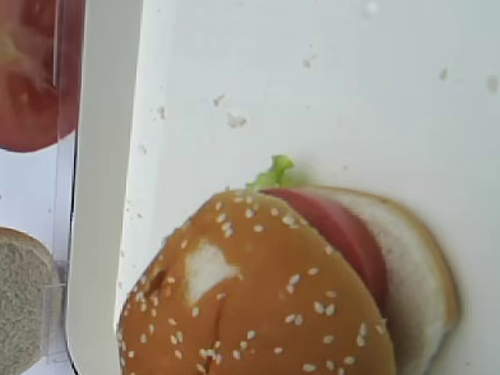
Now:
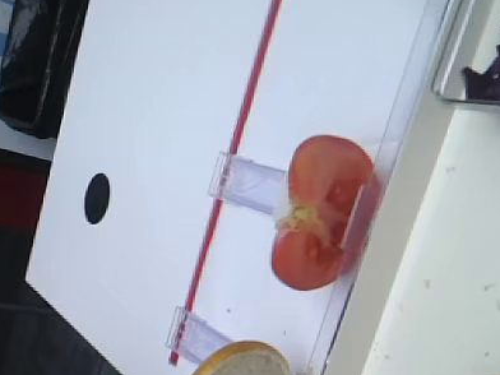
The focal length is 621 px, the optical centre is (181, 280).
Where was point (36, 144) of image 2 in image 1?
out of view
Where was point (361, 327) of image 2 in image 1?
[103, 185]
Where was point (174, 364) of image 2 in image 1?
out of view
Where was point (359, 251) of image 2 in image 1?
[74, 86]
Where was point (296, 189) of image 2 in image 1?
out of view
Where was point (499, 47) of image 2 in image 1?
out of view
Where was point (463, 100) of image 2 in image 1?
out of view
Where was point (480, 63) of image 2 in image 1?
out of view
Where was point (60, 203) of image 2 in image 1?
out of view
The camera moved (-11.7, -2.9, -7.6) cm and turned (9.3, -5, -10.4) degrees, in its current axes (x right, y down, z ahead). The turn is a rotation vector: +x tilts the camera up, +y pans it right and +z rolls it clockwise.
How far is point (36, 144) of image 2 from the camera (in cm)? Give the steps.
In image 1: out of view, so can't triangulate
Depth ≈ 159.6 cm
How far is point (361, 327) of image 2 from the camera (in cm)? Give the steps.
In image 1: (103, 185)
Lens distortion: small
Corrected for the turn = (103, 185) rotated by (-9.3, 5, 10.4) degrees = (167, 279)
Parallax in x = 167 - 361 = -194 px
Pixels from centre = 167 - 181 = -14 px
Depth = (focal length * move right - pixels from centre * move ahead) / parallax = (621 * (-11.7) - (-14) * (-7.6)) / (-194) = (-7265.7 - 106.4) / (-194) = -7372.1 / (-194) = 38.0 cm
